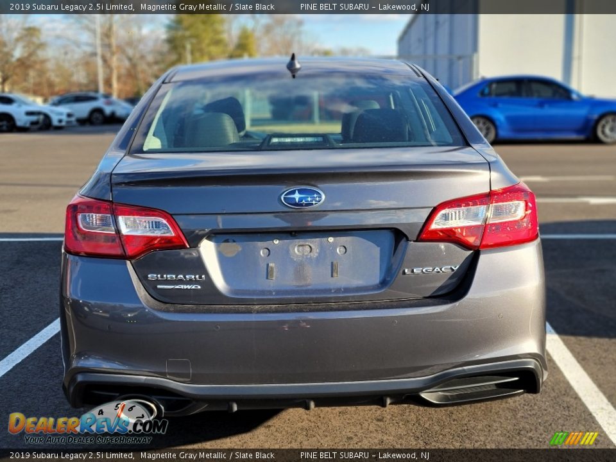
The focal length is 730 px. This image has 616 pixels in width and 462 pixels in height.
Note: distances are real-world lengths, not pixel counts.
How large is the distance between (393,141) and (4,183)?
29.8 ft

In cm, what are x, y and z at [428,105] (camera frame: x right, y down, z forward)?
(57, -59, 344)

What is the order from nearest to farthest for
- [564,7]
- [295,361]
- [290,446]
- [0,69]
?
[295,361]
[290,446]
[564,7]
[0,69]

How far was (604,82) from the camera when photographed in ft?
100

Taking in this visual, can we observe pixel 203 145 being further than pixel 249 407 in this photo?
Yes

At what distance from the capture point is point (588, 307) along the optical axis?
5031 millimetres

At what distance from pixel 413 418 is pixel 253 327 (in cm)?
123

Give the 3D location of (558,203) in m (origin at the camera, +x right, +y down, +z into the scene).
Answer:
(3.14, -0.35, 9.12)

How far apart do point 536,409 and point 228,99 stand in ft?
7.00

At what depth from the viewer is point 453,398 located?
2.69 m

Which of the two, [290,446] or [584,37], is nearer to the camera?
[290,446]

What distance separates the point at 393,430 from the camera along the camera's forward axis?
327cm

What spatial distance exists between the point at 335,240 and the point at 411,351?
48 cm

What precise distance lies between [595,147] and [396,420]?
15339mm

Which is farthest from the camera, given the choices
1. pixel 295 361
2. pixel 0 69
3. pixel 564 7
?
pixel 0 69

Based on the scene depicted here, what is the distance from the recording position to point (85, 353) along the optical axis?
8.68 ft

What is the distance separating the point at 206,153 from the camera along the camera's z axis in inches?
116

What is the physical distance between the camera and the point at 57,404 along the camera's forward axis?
343 centimetres

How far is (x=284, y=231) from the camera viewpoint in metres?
2.57

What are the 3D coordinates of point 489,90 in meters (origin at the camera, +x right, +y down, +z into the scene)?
(4.29, -3.33, 17.23)

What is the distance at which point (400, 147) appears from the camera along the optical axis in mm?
2961

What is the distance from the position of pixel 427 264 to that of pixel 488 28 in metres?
30.1

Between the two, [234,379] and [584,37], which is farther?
[584,37]
